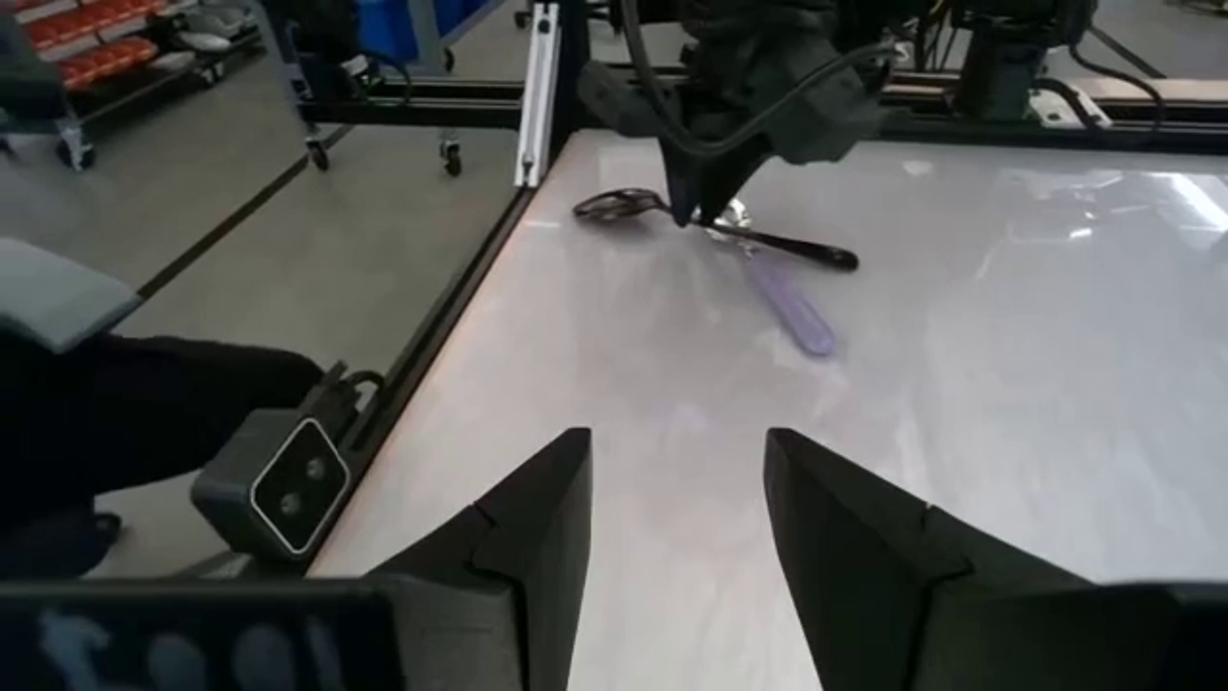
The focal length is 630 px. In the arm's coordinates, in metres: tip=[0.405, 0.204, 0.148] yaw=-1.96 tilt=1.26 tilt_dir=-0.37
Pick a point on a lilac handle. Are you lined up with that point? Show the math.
Lilac handle: at (795, 309)
Going straight down, the gripper lands: below the image
Error right in the image ≈ 0.082 m
Error up in the image ≈ 0.230 m
Image right, in the arm's axes = (cos(yaw), sin(yaw)) = (cos(-1.96), sin(-1.96)) = (-0.379, -0.925)
Image up, in the arm's axes = (-sin(yaw), cos(yaw)) = (0.925, -0.379)
Move = error right × image right + error up × image up = 0.082 × (-0.379, -0.925) + 0.230 × (0.925, -0.379) = (0.182, -0.163) m
Goal = tip + move = (0.405, 0.204) + (0.182, -0.163) = (0.587, 0.041) m
Distance to move = √(0.182² + (-0.163)²) = 0.244 m
Lined up (within 0.02 m)? 0.244 ≥ 0.02, so no
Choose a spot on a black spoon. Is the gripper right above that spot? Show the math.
Black spoon: at (616, 204)
Going straight down, the gripper lands: below the image
Error right in the image ≈ -0.023 m
Error up in the image ≈ 0.354 m
Image right, in the arm's axes = (cos(yaw), sin(yaw)) = (cos(-1.96), sin(-1.96)) = (-0.379, -0.925)
Image up, in the arm's axes = (-sin(yaw), cos(yaw)) = (0.925, -0.379)
Move = error right × image right + error up × image up = -0.023 × (-0.379, -0.925) + 0.354 × (0.925, -0.379) = (0.336, -0.113) m
Goal = tip + move = (0.405, 0.204) + (0.336, -0.113) = (0.741, 0.091) m
Distance to move = √(0.336² + (-0.113)²) = 0.354 m
Lined up (within 0.02 m)? 0.354 ≥ 0.02, so no
